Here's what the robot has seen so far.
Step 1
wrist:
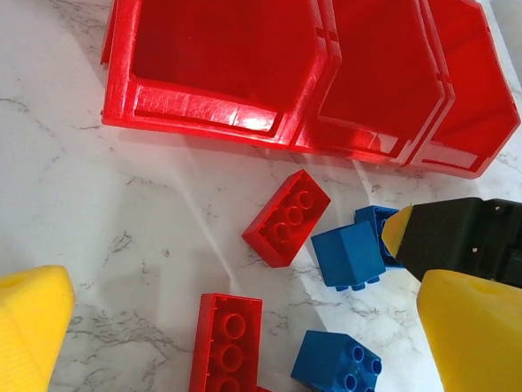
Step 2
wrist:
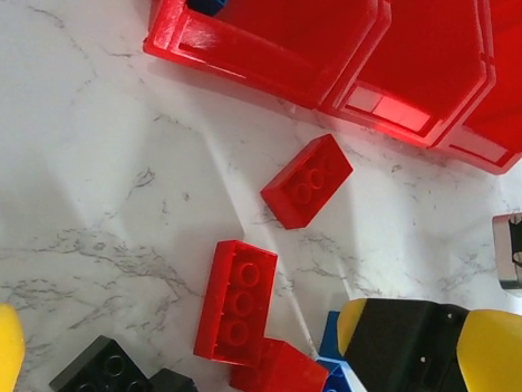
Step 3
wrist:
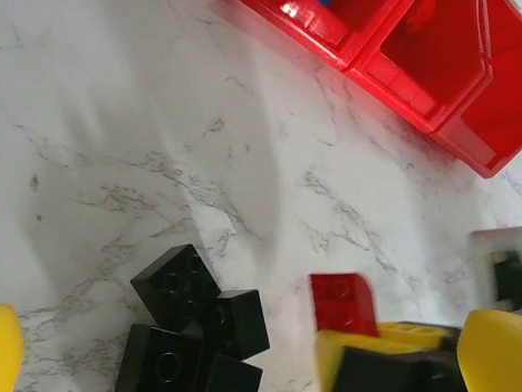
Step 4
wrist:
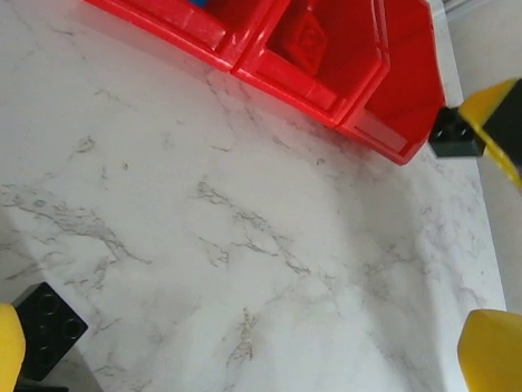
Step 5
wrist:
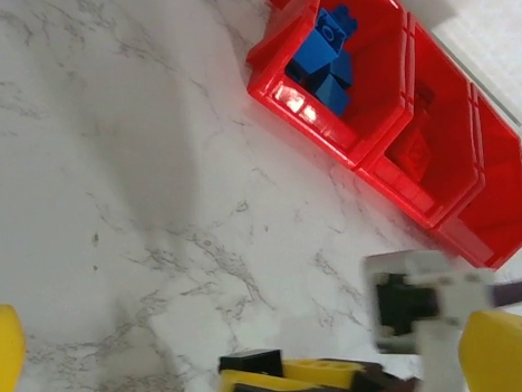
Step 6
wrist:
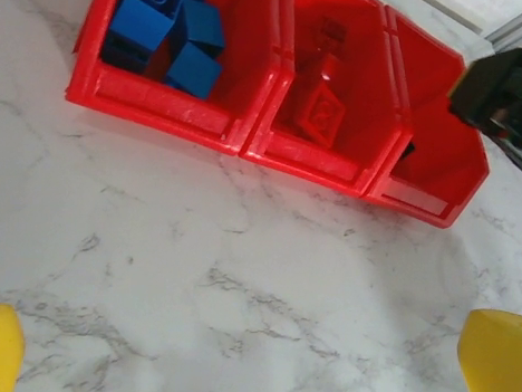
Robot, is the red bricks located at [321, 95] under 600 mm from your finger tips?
Yes.
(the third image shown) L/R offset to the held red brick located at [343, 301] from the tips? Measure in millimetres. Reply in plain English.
60 mm to the right to line up with the held red brick located at [343, 301].
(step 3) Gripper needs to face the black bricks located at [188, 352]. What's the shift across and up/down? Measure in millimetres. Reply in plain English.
25 mm to the left and 94 mm down should do it.
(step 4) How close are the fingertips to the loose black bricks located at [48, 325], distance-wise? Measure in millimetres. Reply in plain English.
137 mm.
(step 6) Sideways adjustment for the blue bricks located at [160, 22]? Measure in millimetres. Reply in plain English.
51 mm to the left, more or less.
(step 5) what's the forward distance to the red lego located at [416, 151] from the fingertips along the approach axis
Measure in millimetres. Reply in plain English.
Around 323 mm to go.
